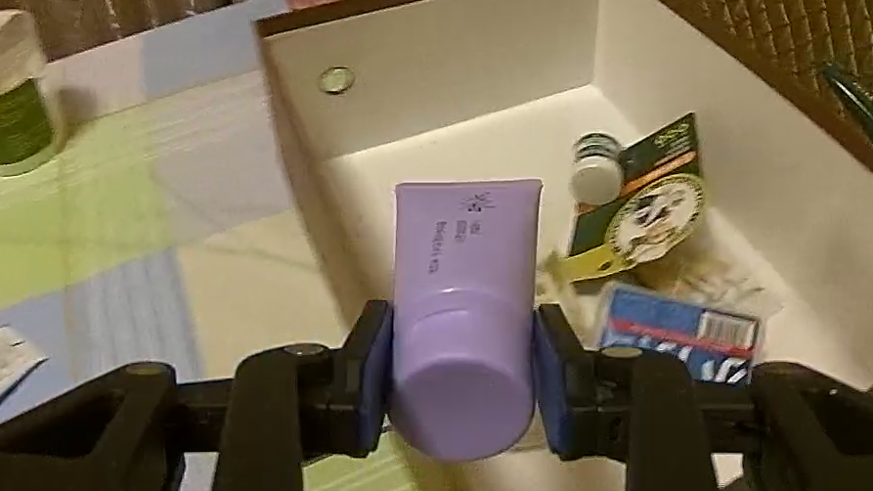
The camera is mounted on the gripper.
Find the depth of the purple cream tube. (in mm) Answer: 121
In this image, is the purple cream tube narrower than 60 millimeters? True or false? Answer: true
